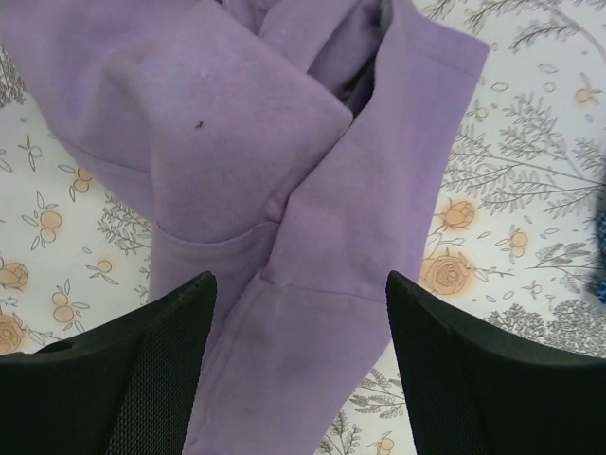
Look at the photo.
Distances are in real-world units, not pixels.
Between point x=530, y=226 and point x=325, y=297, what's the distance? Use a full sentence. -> Taking depth into account, point x=530, y=226 and point x=325, y=297 are 14.7 cm apart.
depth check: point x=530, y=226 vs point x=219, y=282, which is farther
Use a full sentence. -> Looking at point x=530, y=226 and point x=219, y=282, the one further back is point x=530, y=226.
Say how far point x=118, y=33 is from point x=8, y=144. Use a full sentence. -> The 3D distance between point x=118, y=33 and point x=8, y=144 comes to 10.9 cm.
